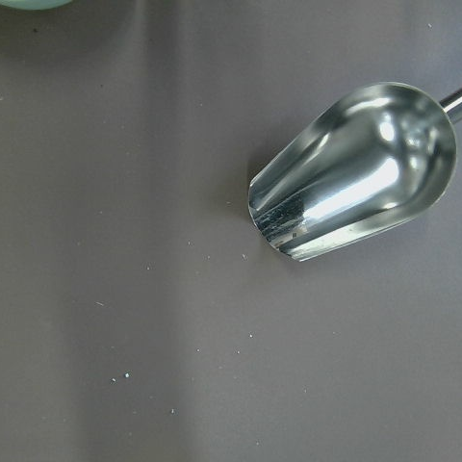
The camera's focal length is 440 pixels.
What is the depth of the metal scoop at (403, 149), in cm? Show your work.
Actual size ≈ 9.2 cm
Endpoints: (364, 87), (435, 200)
Size in the image = √((435 - 364)² + (200 - 87)²) = 133 px
Distance from the camera = focal length × actual size / size in the image = 440 × 9.2 / 133 = 30.4 cm
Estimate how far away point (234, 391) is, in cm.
35.0
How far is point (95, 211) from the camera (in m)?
0.344
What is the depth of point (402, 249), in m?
0.344
